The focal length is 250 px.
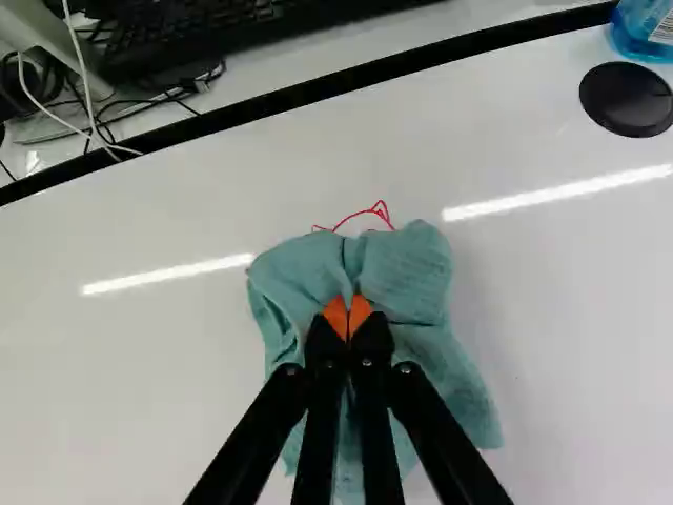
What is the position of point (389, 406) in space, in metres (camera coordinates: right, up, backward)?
(0.021, -0.070, -0.121)

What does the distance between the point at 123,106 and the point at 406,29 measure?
0.357m

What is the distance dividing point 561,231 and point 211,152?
36.5cm

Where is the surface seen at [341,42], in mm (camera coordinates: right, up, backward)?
(-5, 258, -291)

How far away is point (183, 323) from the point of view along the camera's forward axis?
0.248m

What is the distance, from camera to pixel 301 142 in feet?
0.906

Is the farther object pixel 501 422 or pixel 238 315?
pixel 238 315

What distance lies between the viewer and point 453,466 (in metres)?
0.084

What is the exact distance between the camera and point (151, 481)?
218 millimetres

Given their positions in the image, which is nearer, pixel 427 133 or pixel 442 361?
pixel 442 361

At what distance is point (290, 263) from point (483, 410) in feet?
0.544

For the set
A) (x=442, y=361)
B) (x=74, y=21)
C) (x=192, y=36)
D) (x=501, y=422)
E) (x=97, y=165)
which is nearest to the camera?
(x=442, y=361)

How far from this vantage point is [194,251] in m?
0.265

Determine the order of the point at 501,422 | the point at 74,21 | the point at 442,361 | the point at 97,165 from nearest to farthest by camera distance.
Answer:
the point at 442,361, the point at 501,422, the point at 97,165, the point at 74,21

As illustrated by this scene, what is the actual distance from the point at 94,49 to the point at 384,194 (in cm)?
40.6

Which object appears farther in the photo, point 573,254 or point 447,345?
point 573,254

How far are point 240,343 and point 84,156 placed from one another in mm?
334

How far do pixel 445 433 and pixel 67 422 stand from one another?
14.41 inches

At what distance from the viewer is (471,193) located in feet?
0.770

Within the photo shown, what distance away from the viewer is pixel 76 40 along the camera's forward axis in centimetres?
24.6

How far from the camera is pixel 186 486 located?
8.37 inches

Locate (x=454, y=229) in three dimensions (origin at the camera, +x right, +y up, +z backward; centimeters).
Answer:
(10.0, 3.0, -22.9)

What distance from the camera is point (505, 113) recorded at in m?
0.247
